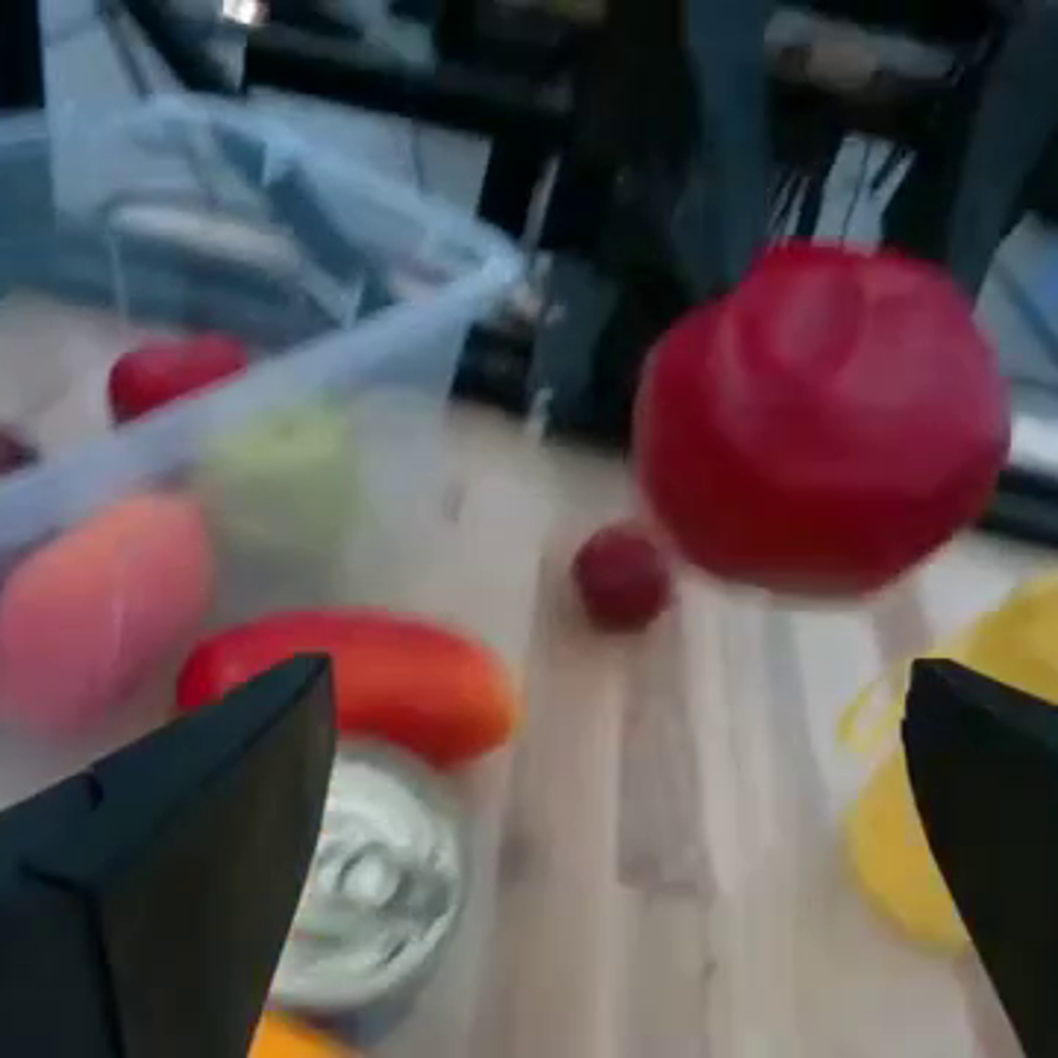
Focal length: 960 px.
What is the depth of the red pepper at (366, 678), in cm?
33.9
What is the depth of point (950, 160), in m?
0.19
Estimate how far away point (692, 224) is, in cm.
17.8
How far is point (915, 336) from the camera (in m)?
0.15
